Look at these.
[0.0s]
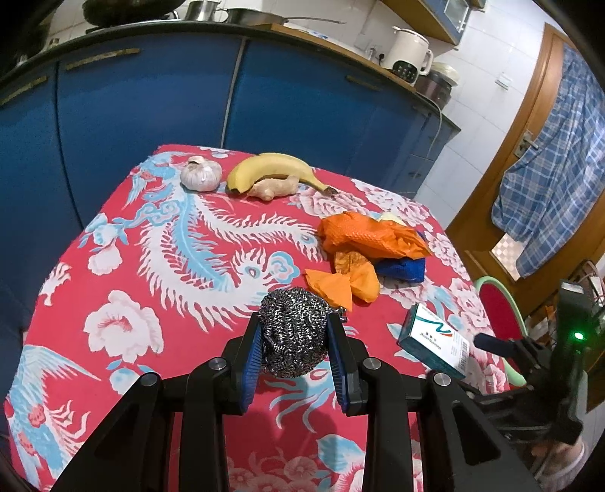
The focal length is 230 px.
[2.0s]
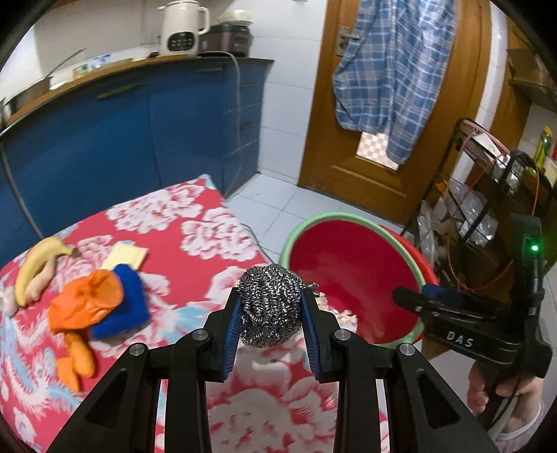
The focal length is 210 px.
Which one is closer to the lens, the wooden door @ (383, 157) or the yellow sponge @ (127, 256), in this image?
yellow sponge
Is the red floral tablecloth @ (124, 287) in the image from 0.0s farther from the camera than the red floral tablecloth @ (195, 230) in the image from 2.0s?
Nope
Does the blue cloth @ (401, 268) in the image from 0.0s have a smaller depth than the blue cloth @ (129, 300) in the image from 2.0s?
Nope
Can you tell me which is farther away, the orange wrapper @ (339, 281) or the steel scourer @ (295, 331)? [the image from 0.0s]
orange wrapper
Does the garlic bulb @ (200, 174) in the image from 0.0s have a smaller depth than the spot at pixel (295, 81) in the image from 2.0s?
Yep
